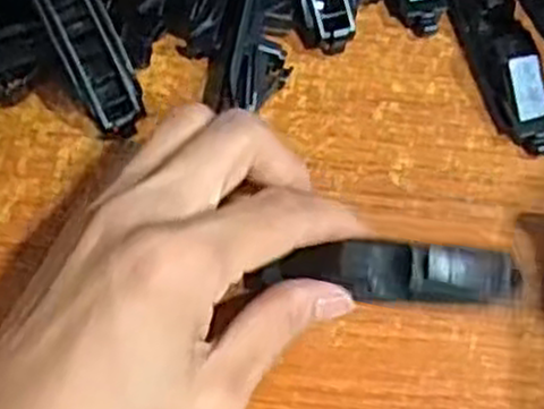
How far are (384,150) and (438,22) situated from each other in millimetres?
51

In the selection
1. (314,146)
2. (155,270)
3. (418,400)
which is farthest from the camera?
(314,146)

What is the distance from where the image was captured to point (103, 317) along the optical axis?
0.695ft

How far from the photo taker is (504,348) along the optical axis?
267 millimetres

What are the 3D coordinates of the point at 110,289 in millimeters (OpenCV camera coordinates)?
(-38, 20, 212)

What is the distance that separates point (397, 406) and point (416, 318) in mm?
27

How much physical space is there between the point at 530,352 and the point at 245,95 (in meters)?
0.117

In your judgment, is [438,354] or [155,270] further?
[438,354]

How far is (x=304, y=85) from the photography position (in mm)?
298

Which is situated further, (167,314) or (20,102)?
(20,102)

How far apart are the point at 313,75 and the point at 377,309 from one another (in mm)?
83

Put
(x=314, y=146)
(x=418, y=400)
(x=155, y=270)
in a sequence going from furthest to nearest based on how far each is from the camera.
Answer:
(x=314, y=146) > (x=418, y=400) > (x=155, y=270)

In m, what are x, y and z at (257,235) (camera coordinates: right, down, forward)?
(-0.004, 0.008, 0.228)

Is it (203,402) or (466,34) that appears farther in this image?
(466,34)

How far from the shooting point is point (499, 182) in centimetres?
28.5

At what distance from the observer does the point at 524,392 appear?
26.3 cm

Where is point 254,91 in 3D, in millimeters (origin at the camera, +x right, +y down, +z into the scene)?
(-6, -36, 282)

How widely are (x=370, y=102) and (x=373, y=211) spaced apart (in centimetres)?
3.9

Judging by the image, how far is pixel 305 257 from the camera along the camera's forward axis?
258 millimetres

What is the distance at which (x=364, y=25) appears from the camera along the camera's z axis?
30.7cm

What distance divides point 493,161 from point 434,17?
0.054 meters

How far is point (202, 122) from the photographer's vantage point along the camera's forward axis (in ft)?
0.812

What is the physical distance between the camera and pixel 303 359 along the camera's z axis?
0.873ft
